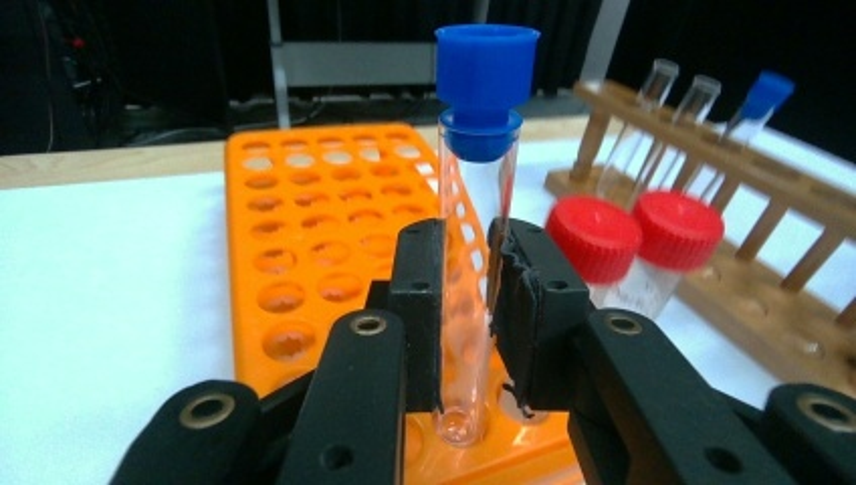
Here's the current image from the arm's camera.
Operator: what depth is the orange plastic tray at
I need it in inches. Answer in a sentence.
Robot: Judging by eye, the orange plastic tray is 9.3 inches from the camera.
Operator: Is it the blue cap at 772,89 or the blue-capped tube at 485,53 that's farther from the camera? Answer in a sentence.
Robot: Of the blue cap at 772,89 and the blue-capped tube at 485,53, the camera is farther from the blue cap.
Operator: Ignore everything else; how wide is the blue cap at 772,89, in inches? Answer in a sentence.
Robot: The span of the blue cap at 772,89 from edge to edge is 0.6 inches.
